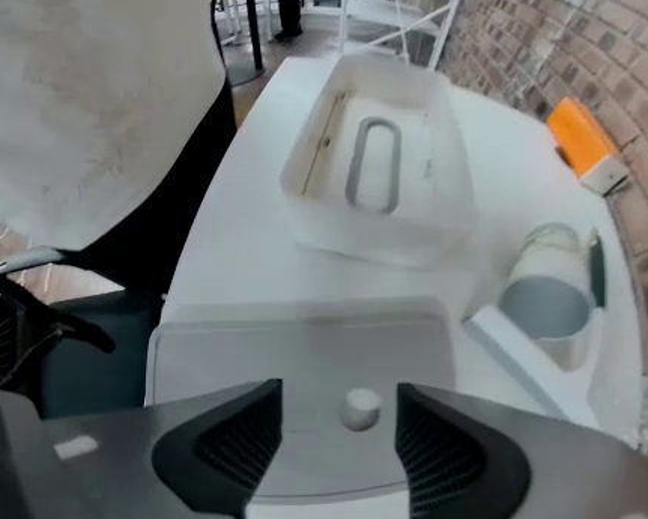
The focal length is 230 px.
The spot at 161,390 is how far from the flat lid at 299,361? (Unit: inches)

That's roughly 4.5 in.

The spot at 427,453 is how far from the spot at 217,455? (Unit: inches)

That's roughly 2.6 in.

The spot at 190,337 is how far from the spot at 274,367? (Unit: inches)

That's roughly 2.7 in.

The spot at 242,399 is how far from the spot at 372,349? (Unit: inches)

That's roughly 4.0 in.

